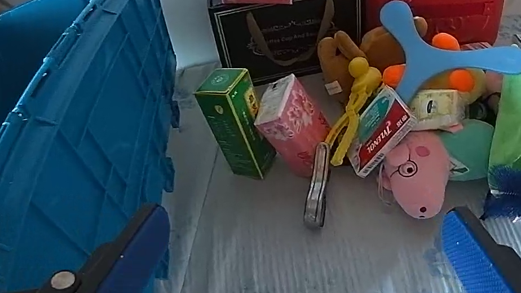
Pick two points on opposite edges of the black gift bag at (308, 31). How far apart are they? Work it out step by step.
Actual size ≈ 26.1 cm
Opposite edges: (214, 37), (362, 28)
Apparent size = √((362 − 214)² + (37 − 28)²) = 148 px
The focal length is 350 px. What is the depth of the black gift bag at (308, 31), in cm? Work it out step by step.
Distance from the camera = focal length × actual size ÷ apparent size = 350 × 26.1 ÷ 148 = 61.7 cm
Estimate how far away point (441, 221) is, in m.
0.417
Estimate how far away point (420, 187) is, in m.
0.395
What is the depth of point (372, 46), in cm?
52.1
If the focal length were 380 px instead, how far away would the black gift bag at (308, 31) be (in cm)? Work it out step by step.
Distance from the camera = focal length × actual size ÷ apparent size = 380 × 26.1 ÷ 148 = 67.0 cm
